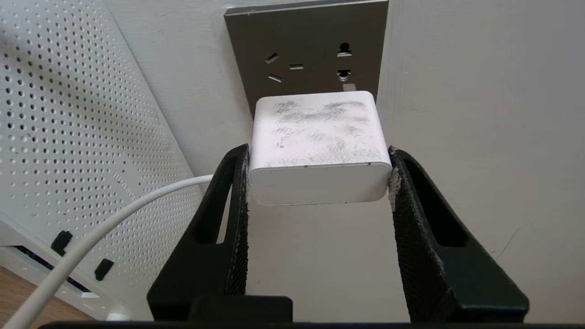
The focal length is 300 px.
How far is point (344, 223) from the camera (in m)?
0.314
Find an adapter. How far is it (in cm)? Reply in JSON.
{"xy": [320, 146], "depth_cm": 12.8}
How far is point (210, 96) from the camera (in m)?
0.192
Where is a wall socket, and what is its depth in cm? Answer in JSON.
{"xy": [311, 50], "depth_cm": 15.8}
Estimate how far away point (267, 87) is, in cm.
17.6
